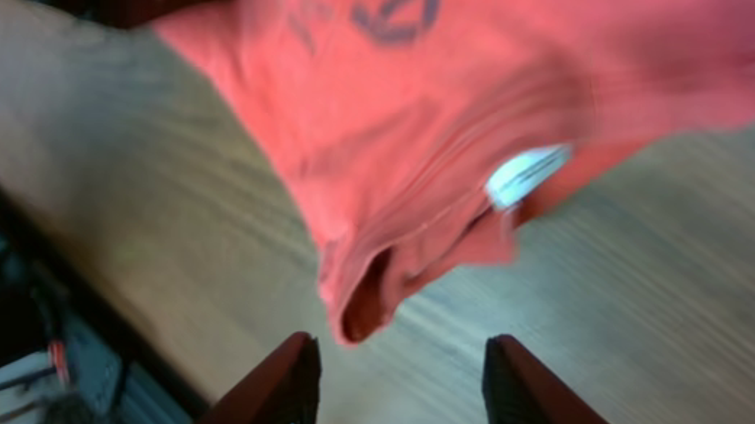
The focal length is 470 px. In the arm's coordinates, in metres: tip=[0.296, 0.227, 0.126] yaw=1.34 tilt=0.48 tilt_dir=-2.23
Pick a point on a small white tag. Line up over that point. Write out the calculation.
Small white tag: at (515, 180)
Going straight down, the gripper lands at: (523, 208)
Offset right in the image ≈ 0.000 m
Offset up in the image ≈ 0.016 m
Image right, in the arm's axes = (cos(yaw), sin(yaw)) = (cos(1.34), sin(1.34)) = (0.229, 0.973)
Image up, in the arm's axes = (-sin(yaw), cos(yaw)) = (-0.973, 0.229)
Move = offset right × image right + offset up × image up = 0.000 × (0.229, 0.973) + 0.016 × (-0.973, 0.229) = (-0.016, 0.004) m
Goal = tip + move = (0.296, 0.227) + (-0.016, 0.004) = (0.280, 0.231) m
Distance to move = √((-0.016)² + 0.004²) = 0.016 m
Lined up before the move (within 0.02 m)? 0.016 < 0.02, so yes
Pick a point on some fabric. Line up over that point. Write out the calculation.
Fabric: at (419, 51)
Going straight down, the gripper lands at: (523, 208)
Offset right in the image ≈ -0.049 m
Offset up in the image ≈ 0.065 m
Image right, in the arm's axes = (cos(yaw), sin(yaw)) = (cos(1.34), sin(1.34)) = (0.229, 0.973)
Image up, in the arm's axes = (-sin(yaw), cos(yaw)) = (-0.973, 0.229)
Move = offset right × image right + offset up × image up = -0.049 × (0.229, 0.973) + 0.065 × (-0.973, 0.229) = (-0.074, -0.033) m
Goal = tip + move = (0.296, 0.227) + (-0.074, -0.033) = (0.222, 0.194) m
Distance to move = √((-0.074)² + (-0.033)²) = 0.081 m
Lined up before the move (within 0.02 m)? 0.081 ≥ 0.02, so no
